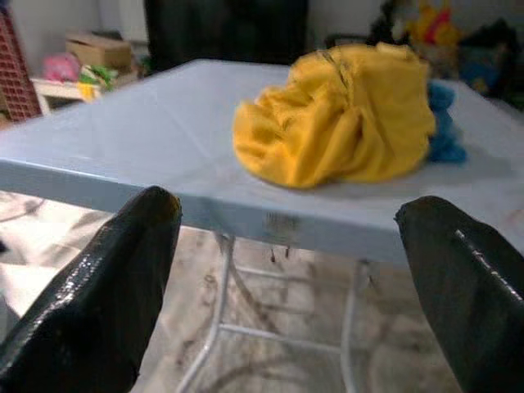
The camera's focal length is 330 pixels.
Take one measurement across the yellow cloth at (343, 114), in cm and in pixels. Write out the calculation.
Physical size ≈ 21.9 cm
Endpoints: (234, 124), (428, 107)
Apparent size = √((428 − 234)² + (124 − 107)²) = 195 px
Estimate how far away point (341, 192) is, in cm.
33.4
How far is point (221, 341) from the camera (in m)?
0.993
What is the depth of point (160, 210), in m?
0.086
